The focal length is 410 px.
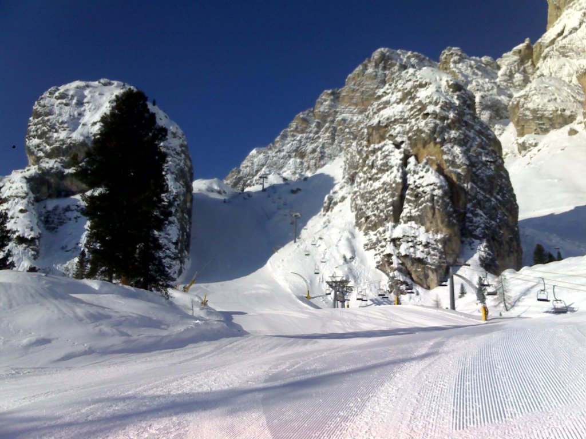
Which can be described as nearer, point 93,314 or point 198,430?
point 198,430

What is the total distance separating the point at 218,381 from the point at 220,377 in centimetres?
21

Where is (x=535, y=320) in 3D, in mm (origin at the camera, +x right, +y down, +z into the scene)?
(5040, 2107, 8602)

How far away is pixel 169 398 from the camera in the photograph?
3.34 meters

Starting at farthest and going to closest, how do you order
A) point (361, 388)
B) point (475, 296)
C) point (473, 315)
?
point (475, 296)
point (473, 315)
point (361, 388)

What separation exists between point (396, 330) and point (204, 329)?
16.4ft

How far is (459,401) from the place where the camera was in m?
2.78

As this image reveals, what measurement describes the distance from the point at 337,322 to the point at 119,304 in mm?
6233

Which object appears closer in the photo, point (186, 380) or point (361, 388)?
point (361, 388)

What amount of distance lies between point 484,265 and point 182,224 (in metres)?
37.8

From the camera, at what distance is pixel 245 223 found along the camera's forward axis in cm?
7012

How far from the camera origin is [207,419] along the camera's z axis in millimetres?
2781

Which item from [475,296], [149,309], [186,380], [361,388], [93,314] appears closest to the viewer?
[361,388]

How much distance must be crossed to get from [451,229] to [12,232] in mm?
53525

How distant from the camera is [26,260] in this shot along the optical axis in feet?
167

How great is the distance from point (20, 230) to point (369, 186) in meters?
45.2

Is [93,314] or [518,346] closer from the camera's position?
[518,346]

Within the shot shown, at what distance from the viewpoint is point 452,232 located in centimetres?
4503

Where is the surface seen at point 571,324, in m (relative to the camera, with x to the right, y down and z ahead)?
(4.28, 1.62, 6.37)

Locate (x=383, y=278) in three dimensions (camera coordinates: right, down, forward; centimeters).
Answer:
(991, 651, 4559)

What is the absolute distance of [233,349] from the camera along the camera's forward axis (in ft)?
21.6

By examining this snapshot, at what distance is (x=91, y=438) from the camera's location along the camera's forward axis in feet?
8.24

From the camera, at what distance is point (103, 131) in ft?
50.7
